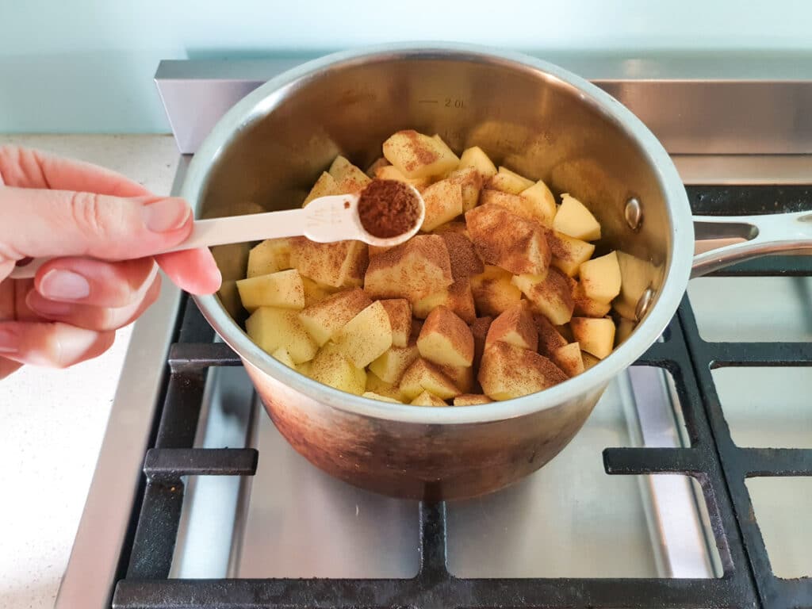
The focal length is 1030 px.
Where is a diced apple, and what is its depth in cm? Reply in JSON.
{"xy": [515, 372], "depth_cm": 34.3}
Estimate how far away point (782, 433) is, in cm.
38.7
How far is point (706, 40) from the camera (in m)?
0.434
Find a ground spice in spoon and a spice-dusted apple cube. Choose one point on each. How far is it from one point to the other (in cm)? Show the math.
Ground spice in spoon: pixel (388, 208), depth ≈ 31.5 cm
Spice-dusted apple cube: pixel (410, 270), depth ≈ 36.5 cm
Difference in the image plane ≈ 1.9 cm
Depth difference = 36.5 − 31.5 = 5.0 cm
Total distance = √(difference in the image plane² + depth difference²) = √(1.9² + 5.0²) = 5.3 cm
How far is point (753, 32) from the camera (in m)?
0.429
